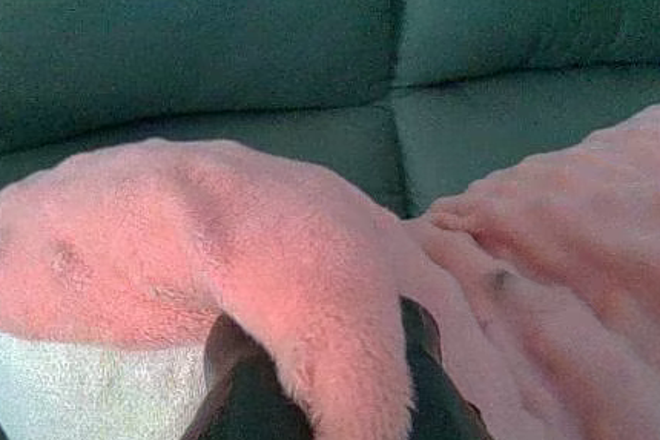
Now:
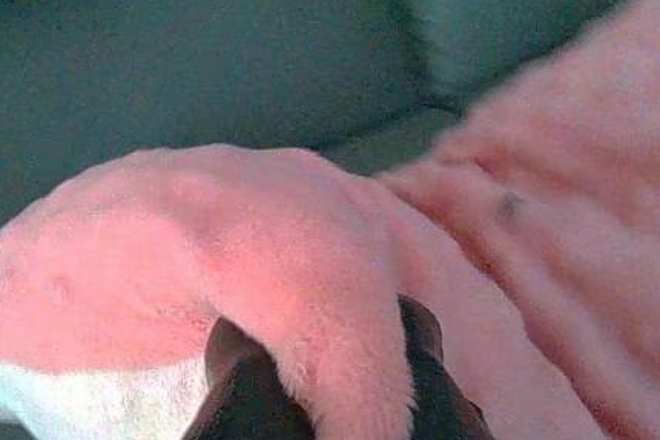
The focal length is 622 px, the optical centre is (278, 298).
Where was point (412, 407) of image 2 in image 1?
on the gripper
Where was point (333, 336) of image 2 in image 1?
moved
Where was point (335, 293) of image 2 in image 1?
moved
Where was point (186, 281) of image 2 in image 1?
moved
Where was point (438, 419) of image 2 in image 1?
on the gripper
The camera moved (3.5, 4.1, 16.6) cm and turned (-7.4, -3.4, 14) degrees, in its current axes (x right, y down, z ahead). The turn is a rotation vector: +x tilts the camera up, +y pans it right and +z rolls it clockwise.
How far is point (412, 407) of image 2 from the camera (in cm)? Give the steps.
In image 1: it moves with the camera, so can't triangulate
Depth by eye ≈ 6.4 cm
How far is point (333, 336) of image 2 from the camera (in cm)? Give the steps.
In image 1: it moved, so can't triangulate
Depth by eye ≈ 6.8 cm
